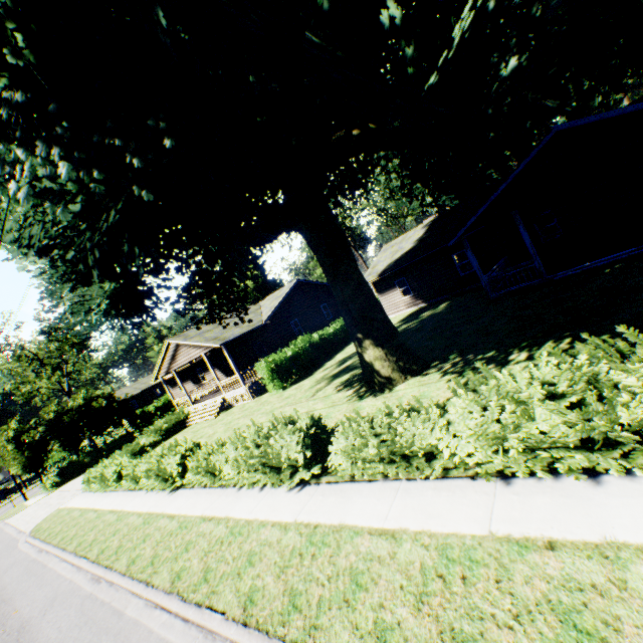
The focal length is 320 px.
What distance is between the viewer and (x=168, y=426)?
971 inches

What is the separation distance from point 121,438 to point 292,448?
33680mm

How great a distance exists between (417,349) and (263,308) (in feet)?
56.1

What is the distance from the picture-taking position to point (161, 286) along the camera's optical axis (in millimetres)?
14109

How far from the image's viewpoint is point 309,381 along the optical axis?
1939cm

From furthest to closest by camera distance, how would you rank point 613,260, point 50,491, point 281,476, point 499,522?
point 50,491, point 613,260, point 281,476, point 499,522

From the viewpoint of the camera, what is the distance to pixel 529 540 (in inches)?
160

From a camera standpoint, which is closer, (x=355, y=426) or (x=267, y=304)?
(x=355, y=426)

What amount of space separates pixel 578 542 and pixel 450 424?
2.44 meters

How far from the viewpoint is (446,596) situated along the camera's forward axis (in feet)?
12.9

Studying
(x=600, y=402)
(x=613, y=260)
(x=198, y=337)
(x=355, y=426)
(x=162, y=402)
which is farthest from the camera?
(x=162, y=402)

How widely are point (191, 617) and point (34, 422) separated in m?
34.2

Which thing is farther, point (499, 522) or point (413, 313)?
point (413, 313)

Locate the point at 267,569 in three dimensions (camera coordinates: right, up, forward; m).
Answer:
(-0.98, -4.52, 5.87)

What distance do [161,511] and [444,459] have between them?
1016 centimetres

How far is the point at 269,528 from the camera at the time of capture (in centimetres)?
701

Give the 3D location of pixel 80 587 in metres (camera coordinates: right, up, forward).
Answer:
(-6.71, -7.41, 8.96)

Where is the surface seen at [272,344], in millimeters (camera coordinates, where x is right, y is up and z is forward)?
(-4040, -1874, 26656)

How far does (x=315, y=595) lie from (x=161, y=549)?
5876mm

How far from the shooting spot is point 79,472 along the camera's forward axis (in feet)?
100

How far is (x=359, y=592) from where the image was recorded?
4.54 metres

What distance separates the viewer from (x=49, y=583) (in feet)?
33.5

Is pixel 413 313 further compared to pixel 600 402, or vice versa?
pixel 413 313
